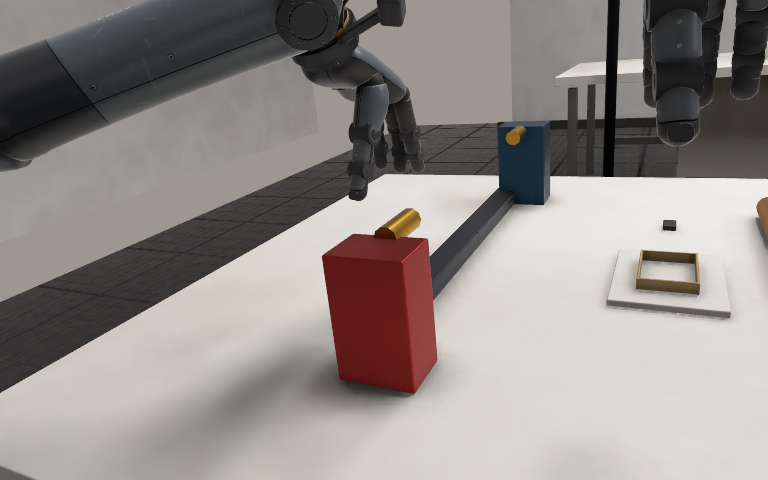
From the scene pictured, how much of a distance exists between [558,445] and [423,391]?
0.130 m

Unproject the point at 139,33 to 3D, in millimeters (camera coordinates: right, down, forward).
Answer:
(-161, -136, 375)

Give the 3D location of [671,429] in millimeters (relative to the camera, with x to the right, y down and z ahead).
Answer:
(222, 147, 441)

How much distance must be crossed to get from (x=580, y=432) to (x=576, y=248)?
40.2 cm

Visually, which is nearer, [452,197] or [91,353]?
[91,353]

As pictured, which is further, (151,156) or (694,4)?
(151,156)

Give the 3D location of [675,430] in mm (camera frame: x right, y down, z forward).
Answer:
(225, 147, 440)

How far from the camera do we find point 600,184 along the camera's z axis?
3.608 feet

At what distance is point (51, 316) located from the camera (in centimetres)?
273.6

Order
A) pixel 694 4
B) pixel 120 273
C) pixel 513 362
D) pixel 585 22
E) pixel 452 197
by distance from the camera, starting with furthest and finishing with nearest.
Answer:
pixel 585 22
pixel 120 273
pixel 452 197
pixel 513 362
pixel 694 4

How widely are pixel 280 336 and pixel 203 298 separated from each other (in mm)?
179

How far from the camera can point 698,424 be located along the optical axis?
0.443 metres

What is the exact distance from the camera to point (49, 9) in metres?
4.279

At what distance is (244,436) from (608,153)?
2.866 m

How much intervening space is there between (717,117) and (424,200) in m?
2.842

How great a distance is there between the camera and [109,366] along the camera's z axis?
2.036 ft

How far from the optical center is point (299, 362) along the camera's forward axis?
58.9 centimetres

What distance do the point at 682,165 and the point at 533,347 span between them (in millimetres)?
3292

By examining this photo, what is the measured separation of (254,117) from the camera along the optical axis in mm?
6459

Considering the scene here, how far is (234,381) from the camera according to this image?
0.567m

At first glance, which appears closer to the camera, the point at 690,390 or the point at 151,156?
the point at 690,390

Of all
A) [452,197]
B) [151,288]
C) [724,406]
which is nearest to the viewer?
[724,406]

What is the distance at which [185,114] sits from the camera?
5.539m
